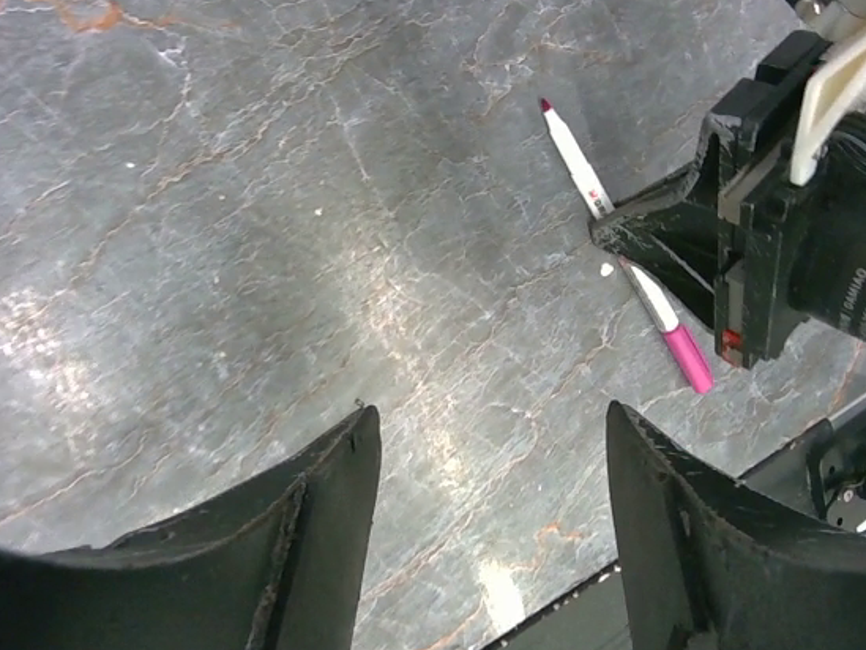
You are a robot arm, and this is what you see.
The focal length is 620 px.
tcp to the marker at x=682, y=343 along the approach axis, how far
[metres] Leave out the unit.
0.123
Side offset from my fingertips to the marker at x=682, y=343 in metres? Leave out the unit. Use signs: + is right.
0.096
